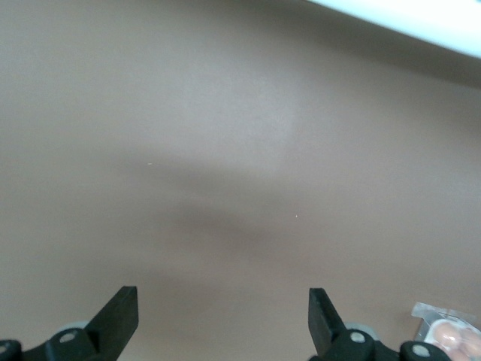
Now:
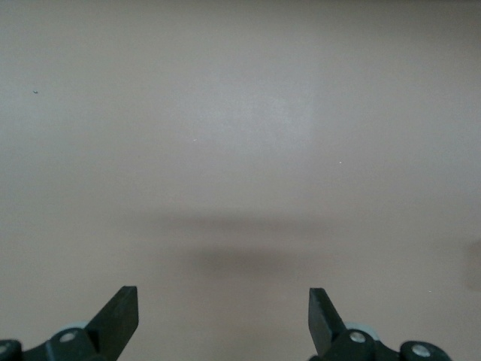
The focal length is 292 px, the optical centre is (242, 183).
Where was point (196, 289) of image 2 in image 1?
hidden
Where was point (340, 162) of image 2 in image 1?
[293, 217]
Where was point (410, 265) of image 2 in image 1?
hidden
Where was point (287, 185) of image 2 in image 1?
[236, 229]
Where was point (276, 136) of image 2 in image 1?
[234, 179]
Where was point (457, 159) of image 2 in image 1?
[403, 234]
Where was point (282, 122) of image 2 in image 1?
[244, 166]
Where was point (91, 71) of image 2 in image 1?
[42, 67]
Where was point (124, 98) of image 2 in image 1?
[77, 106]
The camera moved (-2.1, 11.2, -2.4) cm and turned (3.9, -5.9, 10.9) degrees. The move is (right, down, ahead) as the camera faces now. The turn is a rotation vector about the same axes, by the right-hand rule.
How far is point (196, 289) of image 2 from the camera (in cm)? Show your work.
In image 1: hidden, so can't triangulate
Depth ≈ 57.0 cm
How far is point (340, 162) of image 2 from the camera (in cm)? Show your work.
In image 1: (293, 217)
Lens distortion: small
Corrected for the turn = (293, 217) rotated by (-3.9, 5.9, -10.9) degrees = (333, 225)
Disparity in y = 225 − 162 = 63 px
Pixels from centre = 225 − 183 = 42 px
Depth = (focal length × move down − pixels from centre × move ahead) / disparity = (292 × 11.2 − 42 × (-2.4)) / 63 = (3270.4 − (-100.8)) / 63 = 3371.2 / 63 = 53.5 cm
